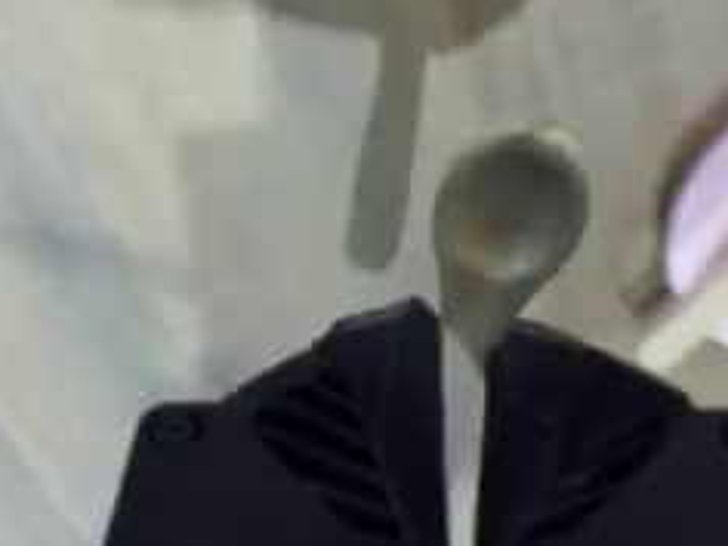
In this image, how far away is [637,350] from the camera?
1.011 ft

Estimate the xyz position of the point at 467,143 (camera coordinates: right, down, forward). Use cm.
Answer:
(2.5, -3.1, 27.1)

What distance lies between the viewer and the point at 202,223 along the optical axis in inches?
10.92

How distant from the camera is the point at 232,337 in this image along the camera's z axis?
0.30 m

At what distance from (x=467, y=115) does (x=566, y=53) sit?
0.03 meters

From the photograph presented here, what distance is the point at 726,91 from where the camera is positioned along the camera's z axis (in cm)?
26.8

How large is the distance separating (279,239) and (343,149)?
0.095 feet

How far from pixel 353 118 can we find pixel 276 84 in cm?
2.0

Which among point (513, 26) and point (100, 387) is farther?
point (100, 387)

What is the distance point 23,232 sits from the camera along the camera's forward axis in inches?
10.85

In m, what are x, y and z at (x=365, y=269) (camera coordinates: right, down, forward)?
(0.001, -0.001, 0.288)

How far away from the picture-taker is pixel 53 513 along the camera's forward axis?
1.059 ft

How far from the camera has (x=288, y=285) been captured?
0.29m

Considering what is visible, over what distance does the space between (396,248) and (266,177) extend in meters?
0.04

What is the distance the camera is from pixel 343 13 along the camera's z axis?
0.825 feet

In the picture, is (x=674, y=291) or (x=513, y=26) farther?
(x=674, y=291)
